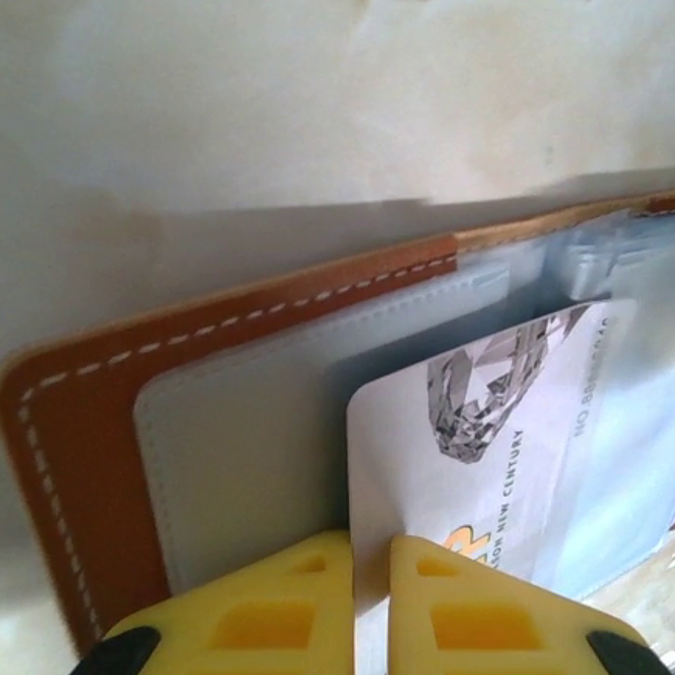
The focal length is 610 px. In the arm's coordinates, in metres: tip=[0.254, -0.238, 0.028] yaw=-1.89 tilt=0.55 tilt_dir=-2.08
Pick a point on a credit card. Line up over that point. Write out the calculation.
Credit card: pixel (503, 432)
Where the gripper would land: (327, 502)
Offset right in the image ≈ 0.024 m
Offset up in the image ≈ 0.015 m
Image right, in the arm's axes = (cos(yaw), sin(yaw)) = (cos(-1.89), sin(-1.89)) = (-0.314, -0.949)
Image up, in the arm's axes = (-sin(yaw), cos(yaw)) = (0.949, -0.314)
Move = offset right × image right + offset up × image up = 0.024 × (-0.314, -0.949) + 0.015 × (0.949, -0.314) = (0.007, -0.027) m
Goal = tip + move = (0.254, -0.238) + (0.007, -0.027) = (0.261, -0.265) m
Length of the move = √(0.007² + (-0.027)²) = 0.028 m
Lined up already (within 0.02 m)? 0.028 ≥ 0.02, so no
